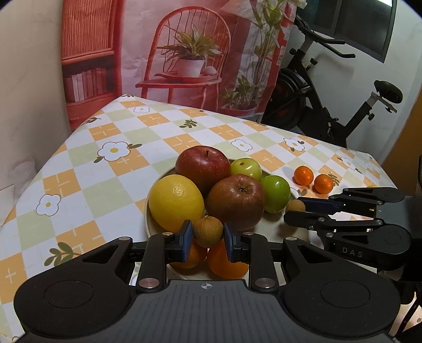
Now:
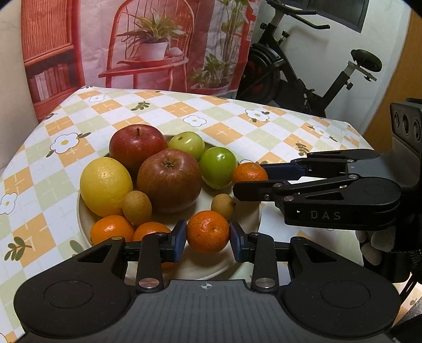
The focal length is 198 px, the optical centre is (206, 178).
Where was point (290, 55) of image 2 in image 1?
[316, 82]
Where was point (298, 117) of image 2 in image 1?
[328, 148]
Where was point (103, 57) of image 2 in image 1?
[142, 67]
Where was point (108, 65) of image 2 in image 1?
[146, 76]
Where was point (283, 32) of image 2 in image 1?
[312, 59]
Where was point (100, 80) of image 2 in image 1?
[137, 89]
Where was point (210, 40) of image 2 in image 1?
[243, 62]
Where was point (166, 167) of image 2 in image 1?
[240, 191]
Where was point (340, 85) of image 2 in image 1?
[362, 115]
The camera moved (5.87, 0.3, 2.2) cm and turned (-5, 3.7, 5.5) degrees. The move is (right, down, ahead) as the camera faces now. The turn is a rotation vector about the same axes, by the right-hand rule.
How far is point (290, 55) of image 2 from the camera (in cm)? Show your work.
In image 1: (316, 82)
Lens distortion: too large to triangulate
Depth ~ 122.5 cm
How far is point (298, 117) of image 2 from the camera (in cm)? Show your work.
In image 1: (328, 148)
Lens distortion: too large to triangulate
Depth ~ 46.8 cm
